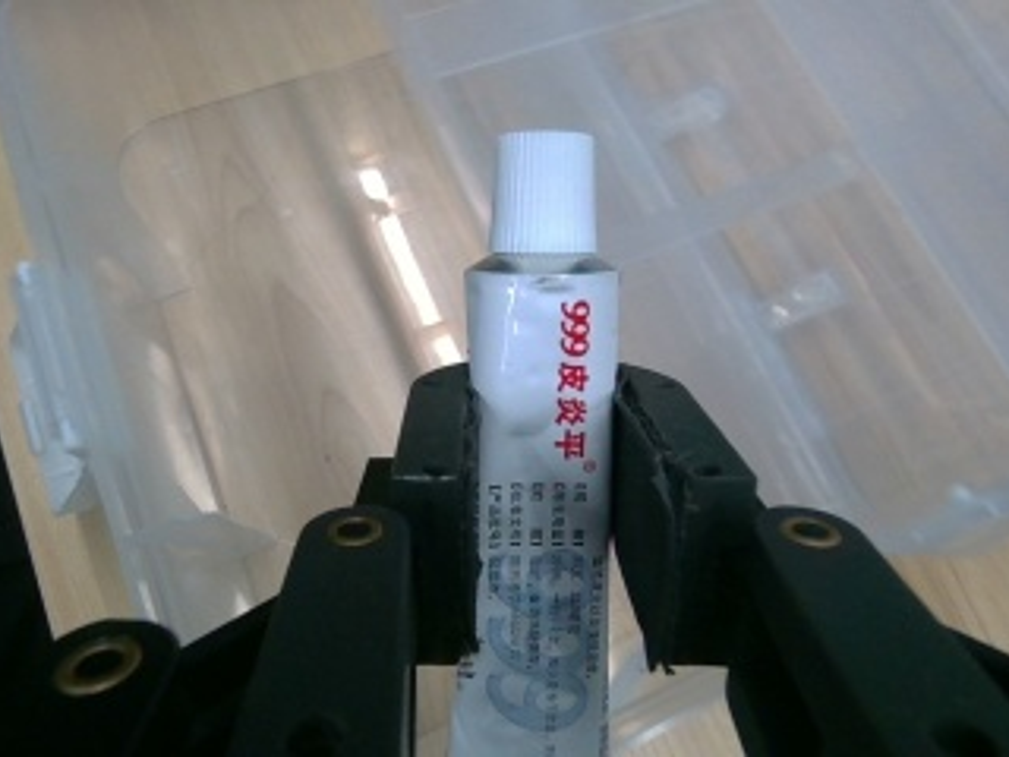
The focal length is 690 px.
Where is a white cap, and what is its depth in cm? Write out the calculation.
Position in the image: (543, 175)
Edge pixels: (543, 134), (543, 250)
Size in the image = 250 - 134 = 116 px
Actual size ≈ 1.6 cm
Depth = focal length × actual size / size in the image = 690 × 1.6 / 116 = 9.5 cm
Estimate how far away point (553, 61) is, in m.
0.36
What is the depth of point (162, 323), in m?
0.30
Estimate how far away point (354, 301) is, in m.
0.31
